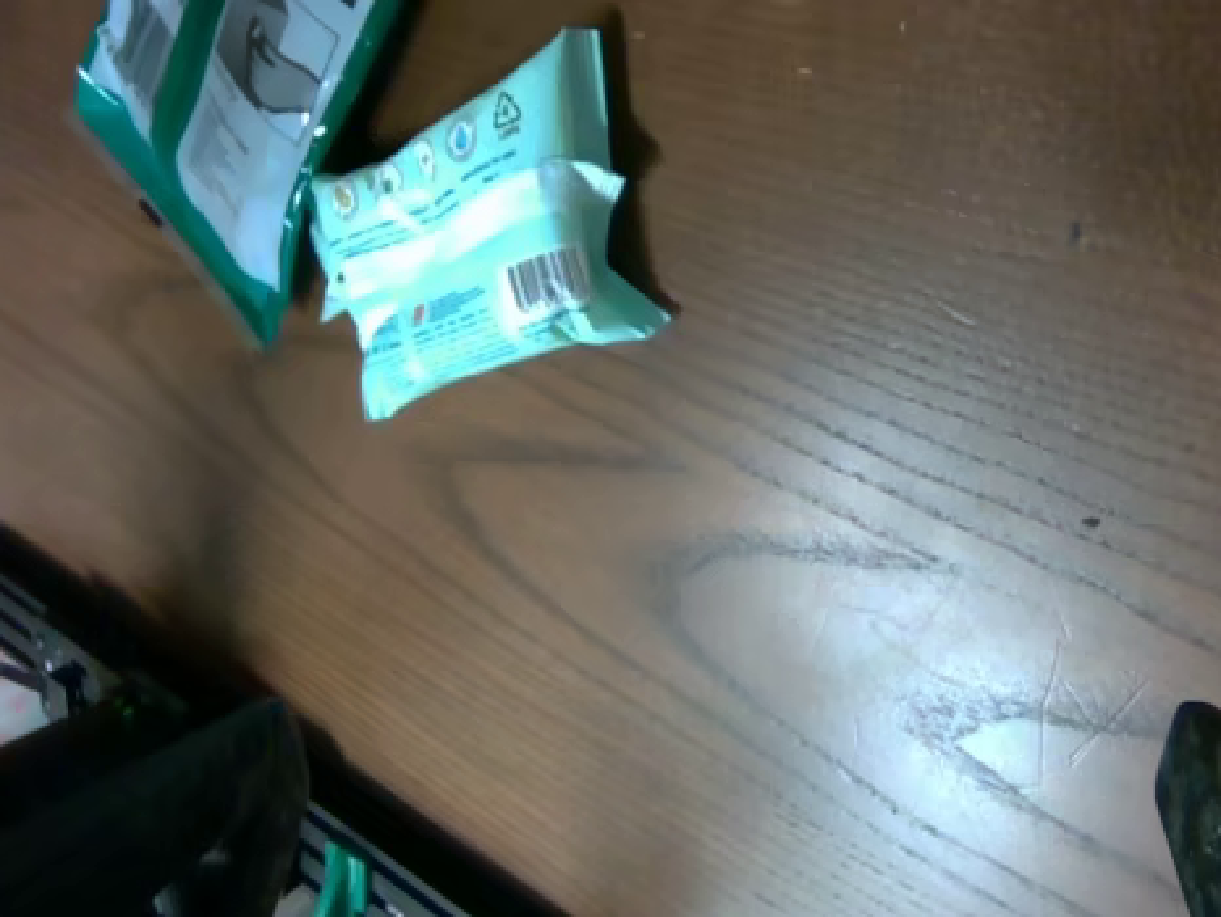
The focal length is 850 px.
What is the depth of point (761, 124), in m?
0.217
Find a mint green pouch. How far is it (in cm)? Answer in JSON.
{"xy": [457, 234], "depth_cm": 24.3}
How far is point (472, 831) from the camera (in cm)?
35.2
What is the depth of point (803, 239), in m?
0.219
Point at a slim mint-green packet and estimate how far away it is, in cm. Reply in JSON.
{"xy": [218, 79], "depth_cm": 28.0}
